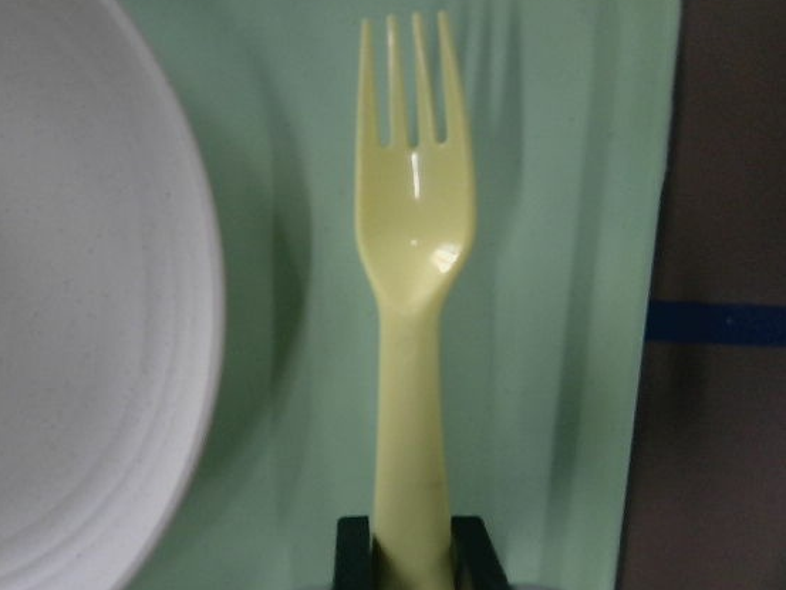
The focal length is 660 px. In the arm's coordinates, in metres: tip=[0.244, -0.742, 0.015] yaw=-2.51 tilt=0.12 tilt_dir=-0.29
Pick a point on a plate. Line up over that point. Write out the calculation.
Plate: at (63, 269)
Where the gripper would land: (410, 559)
Gap right in the image ≈ -0.086 m
Gap up in the image ≈ 0.073 m
Image right, in the arm's axes = (cos(yaw), sin(yaw)) = (cos(-2.51), sin(-2.51)) = (-0.807, -0.590)
Image up, in the arm's axes = (-sin(yaw), cos(yaw)) = (0.590, -0.807)
Move = gap right × image right + gap up × image up = -0.086 × (-0.807, -0.590) + 0.073 × (0.590, -0.807) = (0.112, -0.008) m
Target = tip + move = (0.244, -0.742) + (0.112, -0.008) = (0.356, -0.750) m
Length of the move = √(0.112² + (-0.008)²) = 0.112 m
Lined up before moving (within 0.02 m)? 0.112 ≥ 0.02, so no
